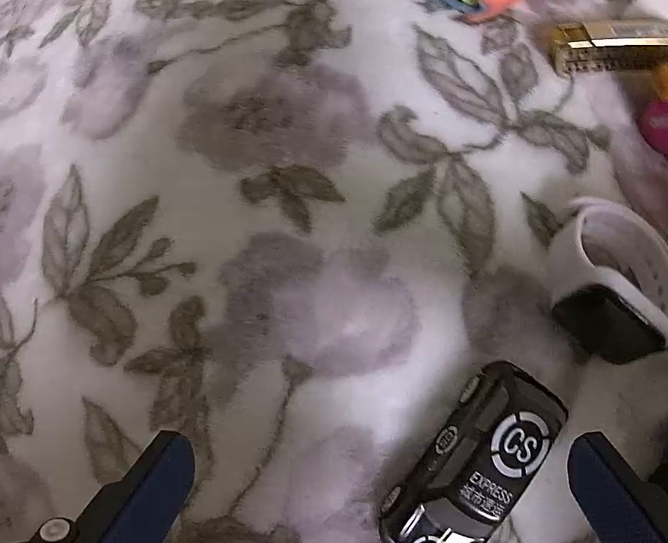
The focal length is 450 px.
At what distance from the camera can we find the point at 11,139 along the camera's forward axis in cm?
16.7

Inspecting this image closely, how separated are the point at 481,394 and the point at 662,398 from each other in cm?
8.5

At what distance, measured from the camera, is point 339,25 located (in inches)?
6.79

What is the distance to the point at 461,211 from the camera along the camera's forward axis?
0.497 ft

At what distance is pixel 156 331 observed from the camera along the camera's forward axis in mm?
145

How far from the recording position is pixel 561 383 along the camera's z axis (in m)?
0.137

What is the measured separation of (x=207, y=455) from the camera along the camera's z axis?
134mm

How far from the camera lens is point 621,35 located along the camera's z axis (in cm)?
14.2

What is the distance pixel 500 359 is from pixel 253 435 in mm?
85

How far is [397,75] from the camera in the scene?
0.543 ft

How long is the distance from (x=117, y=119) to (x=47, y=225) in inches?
2.05

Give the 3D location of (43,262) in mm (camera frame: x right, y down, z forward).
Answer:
(-117, -6, 152)

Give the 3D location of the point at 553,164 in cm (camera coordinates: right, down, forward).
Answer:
(8.5, -4.3, 15.6)

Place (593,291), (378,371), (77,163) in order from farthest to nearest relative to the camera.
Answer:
(77,163)
(378,371)
(593,291)

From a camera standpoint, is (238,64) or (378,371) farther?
(238,64)

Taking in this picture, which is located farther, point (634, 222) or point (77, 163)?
point (77, 163)

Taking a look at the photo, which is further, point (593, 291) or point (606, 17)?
point (606, 17)

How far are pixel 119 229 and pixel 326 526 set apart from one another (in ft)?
0.420

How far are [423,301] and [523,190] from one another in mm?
58

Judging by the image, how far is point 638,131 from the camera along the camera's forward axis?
16.0 centimetres

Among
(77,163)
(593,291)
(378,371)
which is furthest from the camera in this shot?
(77,163)

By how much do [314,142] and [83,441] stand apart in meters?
0.138

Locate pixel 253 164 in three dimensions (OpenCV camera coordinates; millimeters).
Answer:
(-30, -39, 157)
